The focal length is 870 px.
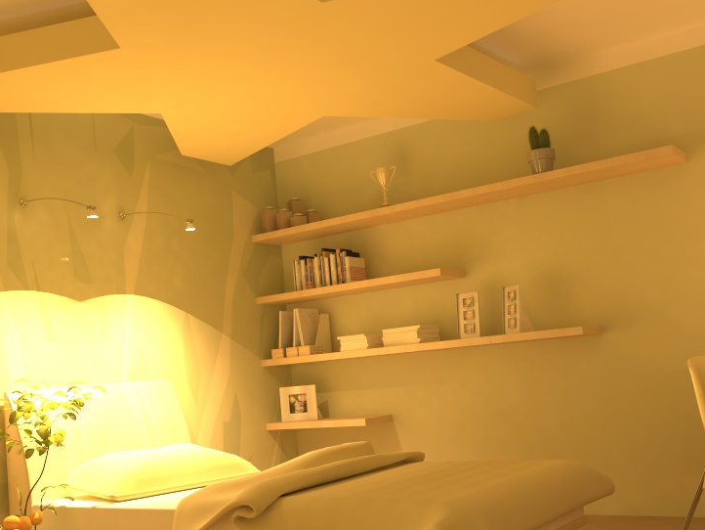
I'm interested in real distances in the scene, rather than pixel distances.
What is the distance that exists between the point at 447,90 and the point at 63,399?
7.76 feet

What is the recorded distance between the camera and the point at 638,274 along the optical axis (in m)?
4.48

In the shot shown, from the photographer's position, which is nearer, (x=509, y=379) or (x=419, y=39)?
(x=419, y=39)

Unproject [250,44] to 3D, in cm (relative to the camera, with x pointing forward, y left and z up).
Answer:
(344, 40, 87)

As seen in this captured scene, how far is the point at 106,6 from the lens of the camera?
118 inches

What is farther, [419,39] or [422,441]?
[422,441]

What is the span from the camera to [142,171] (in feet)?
15.9

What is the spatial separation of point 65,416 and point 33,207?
3.78ft

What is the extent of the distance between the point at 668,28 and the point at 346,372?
8.73 ft

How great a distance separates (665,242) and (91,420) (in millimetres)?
2983

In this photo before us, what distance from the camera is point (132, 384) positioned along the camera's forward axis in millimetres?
4480

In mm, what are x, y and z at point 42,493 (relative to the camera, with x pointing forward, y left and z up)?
(3774, 1381, -1015)

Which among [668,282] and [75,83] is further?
[668,282]

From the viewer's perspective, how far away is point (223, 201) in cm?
538

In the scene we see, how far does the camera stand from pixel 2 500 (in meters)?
3.83

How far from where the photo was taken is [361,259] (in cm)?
531

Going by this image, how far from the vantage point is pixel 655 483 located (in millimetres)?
4363

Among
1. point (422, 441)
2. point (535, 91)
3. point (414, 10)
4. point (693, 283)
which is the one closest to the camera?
point (414, 10)

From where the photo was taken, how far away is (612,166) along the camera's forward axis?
4307 millimetres

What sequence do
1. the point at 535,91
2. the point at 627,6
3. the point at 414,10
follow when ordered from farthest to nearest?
1. the point at 535,91
2. the point at 627,6
3. the point at 414,10

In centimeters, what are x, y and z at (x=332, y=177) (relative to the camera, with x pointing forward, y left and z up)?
(560, 13, 56)

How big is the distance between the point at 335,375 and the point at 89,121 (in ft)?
7.05

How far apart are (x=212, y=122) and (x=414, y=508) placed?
8.08 feet
